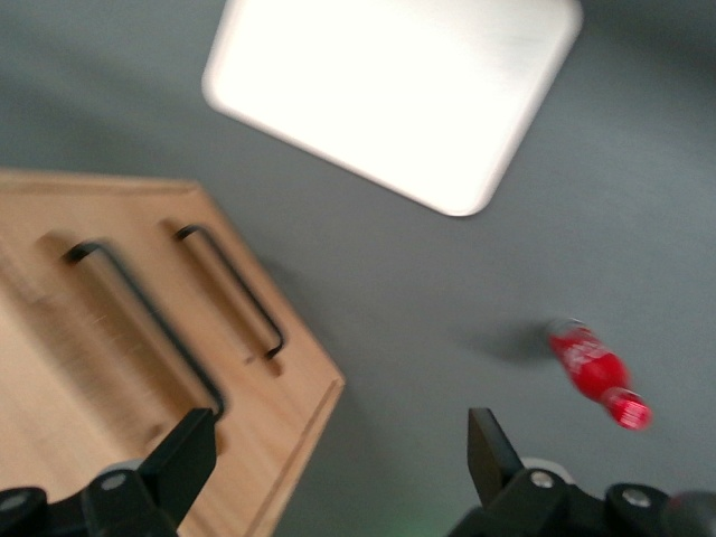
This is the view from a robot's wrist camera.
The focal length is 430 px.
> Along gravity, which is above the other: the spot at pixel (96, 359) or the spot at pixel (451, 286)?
spot at pixel (96, 359)
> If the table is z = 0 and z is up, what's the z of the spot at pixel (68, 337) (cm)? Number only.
31.5
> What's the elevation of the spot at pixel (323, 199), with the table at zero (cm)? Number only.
0.0
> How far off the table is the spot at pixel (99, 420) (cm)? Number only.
33.7
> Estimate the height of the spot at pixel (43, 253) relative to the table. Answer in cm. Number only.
28.7
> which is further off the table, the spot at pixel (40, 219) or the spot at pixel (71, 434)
spot at pixel (71, 434)
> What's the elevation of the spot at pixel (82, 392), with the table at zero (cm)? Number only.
33.3
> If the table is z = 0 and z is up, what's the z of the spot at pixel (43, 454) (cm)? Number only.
34.9
